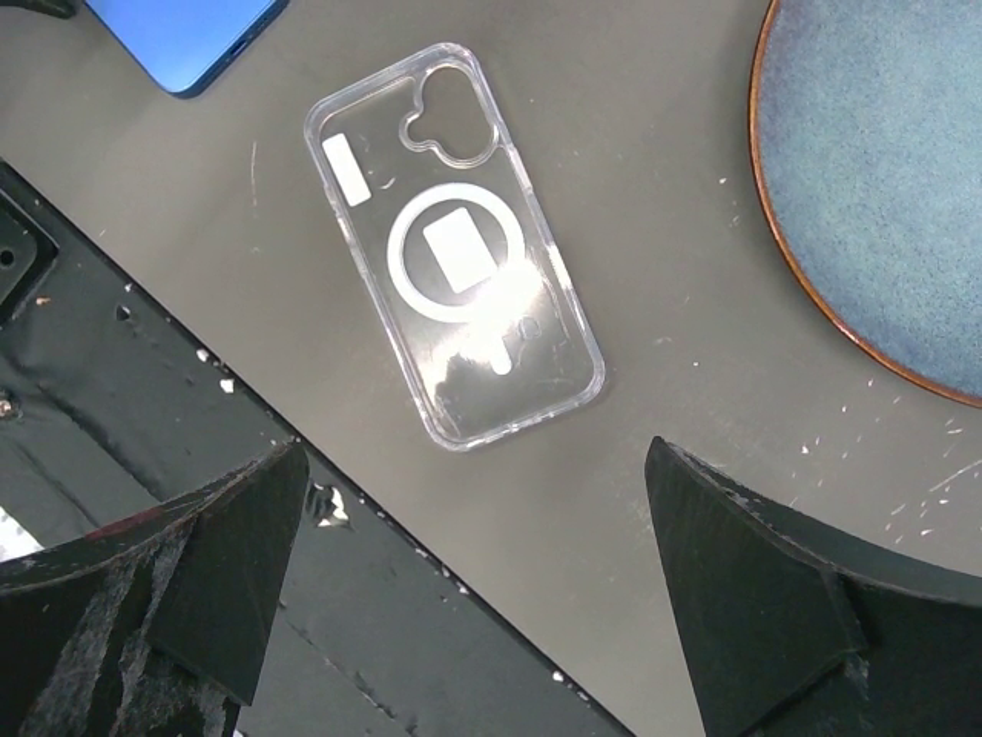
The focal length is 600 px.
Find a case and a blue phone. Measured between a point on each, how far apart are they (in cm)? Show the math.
Case: pixel (454, 252), depth ≈ 24.4 cm
Blue phone: pixel (181, 39), depth ≈ 24.6 cm
Difference across the image ≈ 14.4 cm
Depth difference = 24.6 − 24.4 = 0.2 cm
Total distance = √(difference across the image² + depth difference²) = √(14.4² + 0.2²) = 14.4 cm
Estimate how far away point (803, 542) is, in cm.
8.6
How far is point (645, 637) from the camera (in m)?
0.244
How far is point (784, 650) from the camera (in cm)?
8.2
